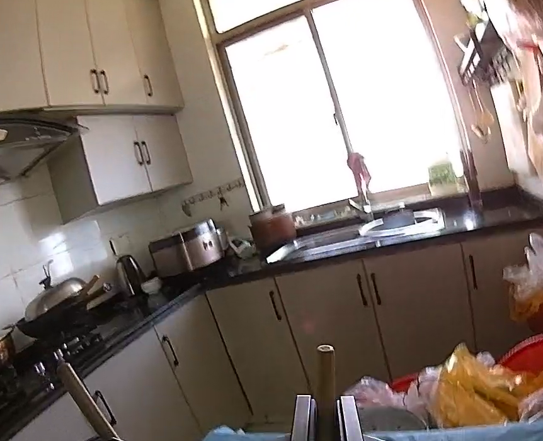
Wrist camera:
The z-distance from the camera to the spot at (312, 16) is 1.89 m.
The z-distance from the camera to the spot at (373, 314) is 1.39 m.
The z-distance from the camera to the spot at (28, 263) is 1.46 m.
